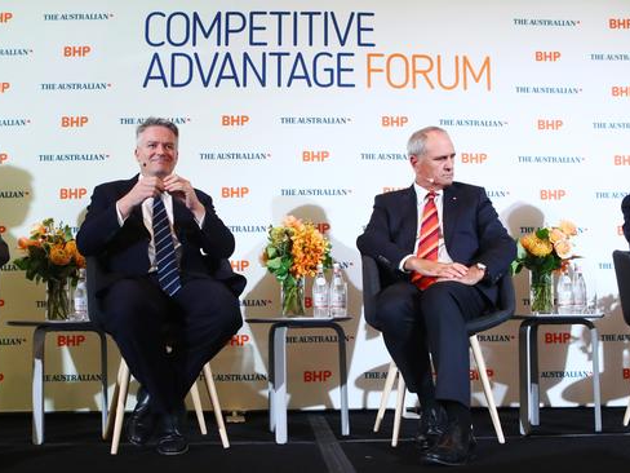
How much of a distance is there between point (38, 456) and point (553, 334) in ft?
9.62

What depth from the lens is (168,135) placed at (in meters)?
3.39

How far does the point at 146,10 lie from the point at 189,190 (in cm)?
181

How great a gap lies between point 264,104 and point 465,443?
2.49 meters

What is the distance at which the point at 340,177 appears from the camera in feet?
14.7

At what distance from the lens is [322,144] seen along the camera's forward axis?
4.50 metres

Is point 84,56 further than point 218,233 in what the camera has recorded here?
Yes

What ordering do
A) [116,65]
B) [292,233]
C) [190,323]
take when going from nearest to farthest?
1. [190,323]
2. [292,233]
3. [116,65]

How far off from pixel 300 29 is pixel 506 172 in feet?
5.00

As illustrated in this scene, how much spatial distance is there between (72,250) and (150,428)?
3.67ft

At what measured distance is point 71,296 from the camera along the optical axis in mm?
3915

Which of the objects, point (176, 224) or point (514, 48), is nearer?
point (176, 224)

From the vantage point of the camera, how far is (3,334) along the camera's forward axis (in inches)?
171

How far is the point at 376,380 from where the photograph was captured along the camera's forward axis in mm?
4396

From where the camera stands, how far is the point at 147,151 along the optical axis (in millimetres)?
3361

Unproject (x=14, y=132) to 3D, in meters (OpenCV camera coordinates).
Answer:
(-1.77, -0.61, 4.45)

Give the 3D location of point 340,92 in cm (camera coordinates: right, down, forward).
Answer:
(15, -87, 453)

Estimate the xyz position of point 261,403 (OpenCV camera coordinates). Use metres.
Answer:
(-0.31, 0.97, 4.36)

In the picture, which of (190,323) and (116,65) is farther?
(116,65)

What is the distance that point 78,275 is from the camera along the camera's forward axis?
3942 millimetres

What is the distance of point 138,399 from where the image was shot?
3253 mm

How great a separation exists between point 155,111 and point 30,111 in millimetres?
734

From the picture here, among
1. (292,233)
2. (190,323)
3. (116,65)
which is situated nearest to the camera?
(190,323)
